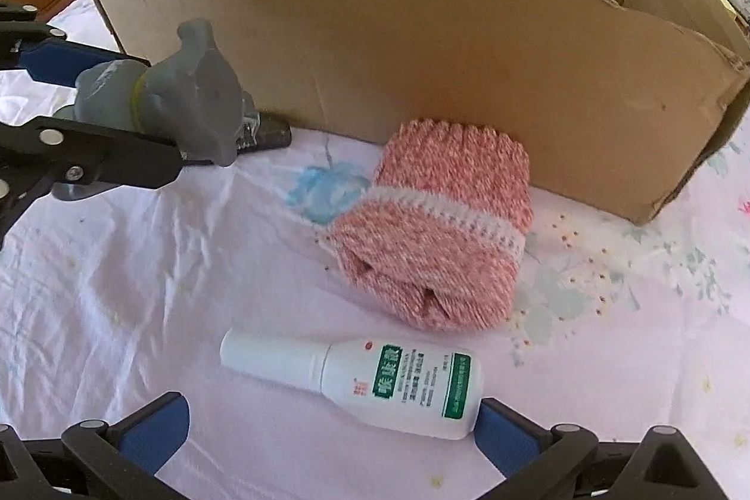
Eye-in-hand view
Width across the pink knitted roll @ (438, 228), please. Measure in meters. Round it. 0.06 meters.
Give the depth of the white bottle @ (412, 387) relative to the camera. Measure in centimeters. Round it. 14 centimeters.
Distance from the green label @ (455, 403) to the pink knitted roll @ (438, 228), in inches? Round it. 2 inches.
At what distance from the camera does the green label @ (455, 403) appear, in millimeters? 136 millimeters.
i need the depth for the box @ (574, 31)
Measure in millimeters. 107 millimeters.
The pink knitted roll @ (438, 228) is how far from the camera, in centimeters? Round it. 15 centimeters.
